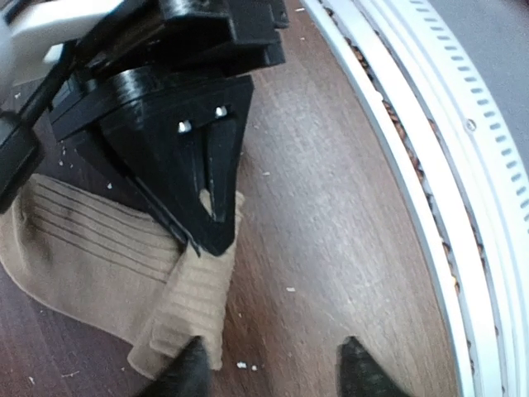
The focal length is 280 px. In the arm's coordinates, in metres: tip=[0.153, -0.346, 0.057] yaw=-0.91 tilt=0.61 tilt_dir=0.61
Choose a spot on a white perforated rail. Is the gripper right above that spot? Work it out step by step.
White perforated rail: pixel (430, 165)
Going straight down, the gripper lands at: (271, 321)
Offset right in the picture ~ 0.104 m
Offset up in the picture ~ 0.091 m
Picture right, in the arm's axes = (cos(yaw), sin(yaw)) = (cos(-0.91), sin(-0.91)) = (0.614, -0.790)
Picture up, in the arm's axes = (-sin(yaw), cos(yaw)) = (0.790, 0.614)
Move = offset right * picture right + offset up * picture up = 0.104 * (0.614, -0.790) + 0.091 * (0.790, 0.614) = (0.136, -0.026) m
New position = tip + move = (0.153, -0.346) + (0.136, -0.026) = (0.289, -0.372) m
Length of the move = sqrt(0.136**2 + (-0.026)**2) = 0.138 m
Lined up (within 0.02 m)? 0.138 >= 0.02, so no
